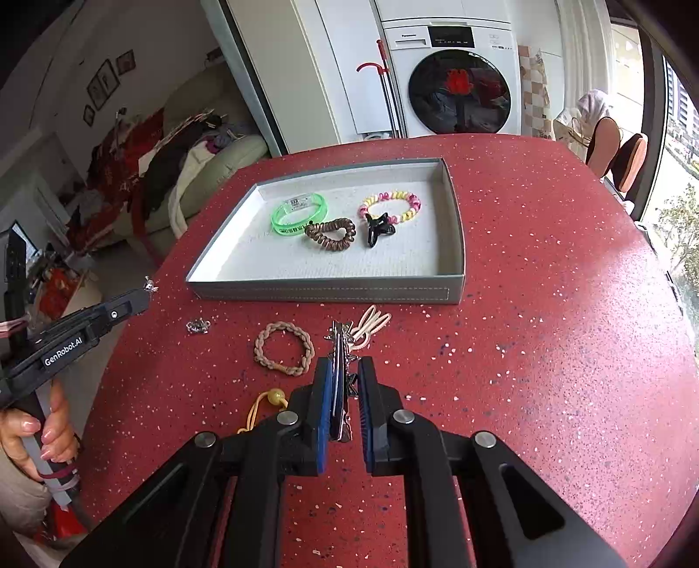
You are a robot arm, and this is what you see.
Would you say the surface at x=193, y=268 lies more than 600 mm from where the camera is? Reply YES or NO. Answer: NO
For this photo, is the surface at x=153, y=217 or the surface at x=547, y=154 closer to the camera? Answer: The surface at x=547, y=154 is closest.
From the camera's viewpoint, is the surface at x=196, y=191 closer in than the surface at x=555, y=210? Reply YES or NO. Answer: NO
Looking at this photo, what's the depth of the surface at x=469, y=231? Answer: Roughly 260 mm from the viewpoint.
The surface at x=555, y=210 from the surface at x=469, y=231, distance? Answer: I get 137 mm.
